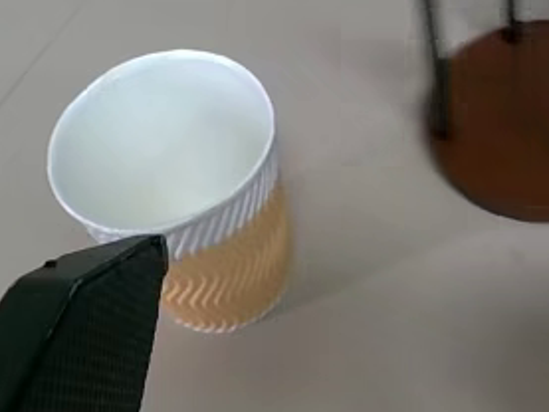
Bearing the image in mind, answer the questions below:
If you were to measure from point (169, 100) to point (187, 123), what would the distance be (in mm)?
11

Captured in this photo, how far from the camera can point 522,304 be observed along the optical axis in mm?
287

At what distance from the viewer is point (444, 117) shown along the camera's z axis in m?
0.336

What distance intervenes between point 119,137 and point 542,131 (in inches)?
6.82

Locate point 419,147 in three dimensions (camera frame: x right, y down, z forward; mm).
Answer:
(63, -25, 335)

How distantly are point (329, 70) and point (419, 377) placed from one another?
0.157 metres

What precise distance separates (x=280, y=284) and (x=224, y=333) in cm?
2.9

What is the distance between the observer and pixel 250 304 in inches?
11.50

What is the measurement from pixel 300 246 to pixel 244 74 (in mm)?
89

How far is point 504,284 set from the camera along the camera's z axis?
292 mm

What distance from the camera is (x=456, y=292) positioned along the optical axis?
0.295m

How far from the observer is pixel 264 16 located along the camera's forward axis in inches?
15.77

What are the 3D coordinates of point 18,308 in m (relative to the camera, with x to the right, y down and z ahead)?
(-0.024, 0.010, 0.076)

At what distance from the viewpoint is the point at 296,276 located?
0.314 metres

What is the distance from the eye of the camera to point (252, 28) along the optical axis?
0.398 meters

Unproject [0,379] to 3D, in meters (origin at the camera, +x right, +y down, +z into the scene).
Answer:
(-0.023, 0.014, 0.067)

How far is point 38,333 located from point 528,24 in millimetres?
332

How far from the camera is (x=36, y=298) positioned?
77 mm
